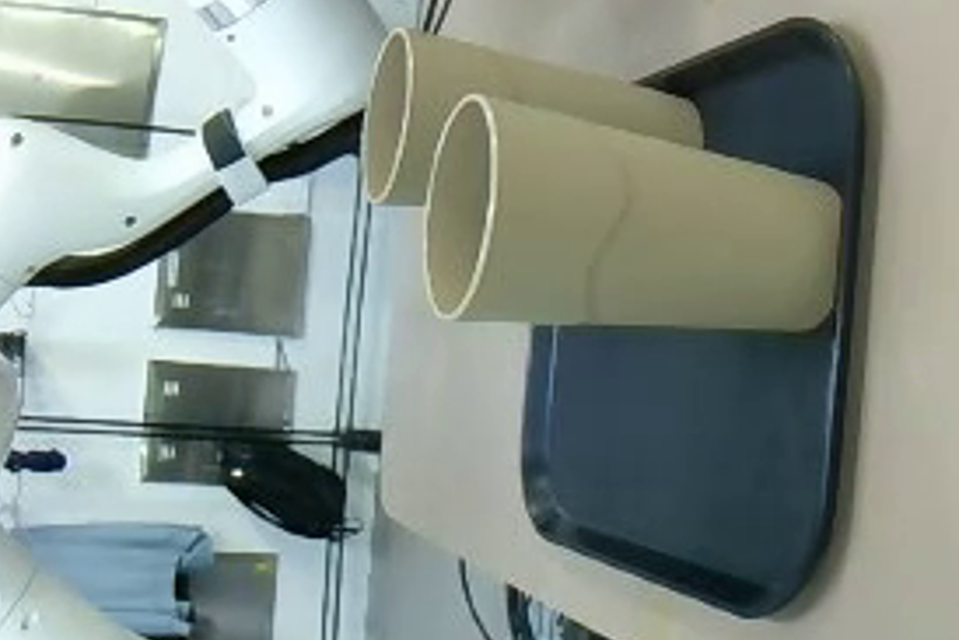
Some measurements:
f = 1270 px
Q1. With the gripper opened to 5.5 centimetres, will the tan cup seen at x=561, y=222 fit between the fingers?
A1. Nope.

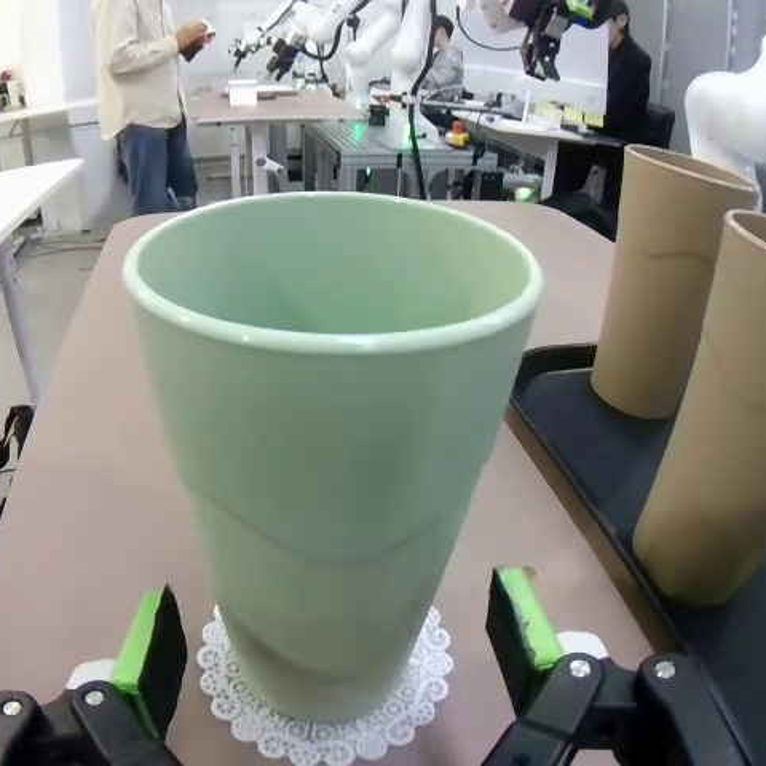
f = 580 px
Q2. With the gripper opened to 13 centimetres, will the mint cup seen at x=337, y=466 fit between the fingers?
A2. Yep.

